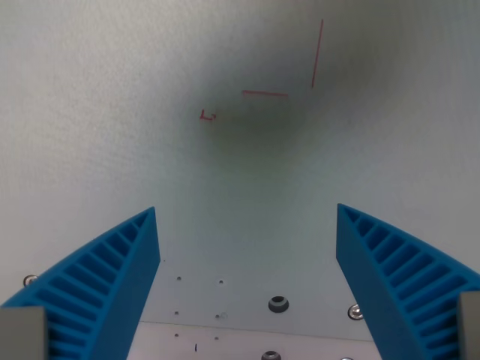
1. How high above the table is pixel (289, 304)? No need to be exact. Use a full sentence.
Relative to the table, the height of pixel (289, 304) is 0 mm.
